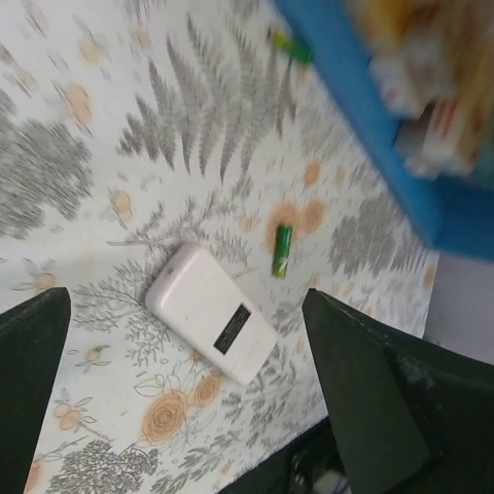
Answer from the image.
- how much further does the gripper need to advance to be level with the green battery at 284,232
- Approximately 137 mm
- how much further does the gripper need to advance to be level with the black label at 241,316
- Approximately 70 mm
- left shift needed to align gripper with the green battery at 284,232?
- No
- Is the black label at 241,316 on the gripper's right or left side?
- Right
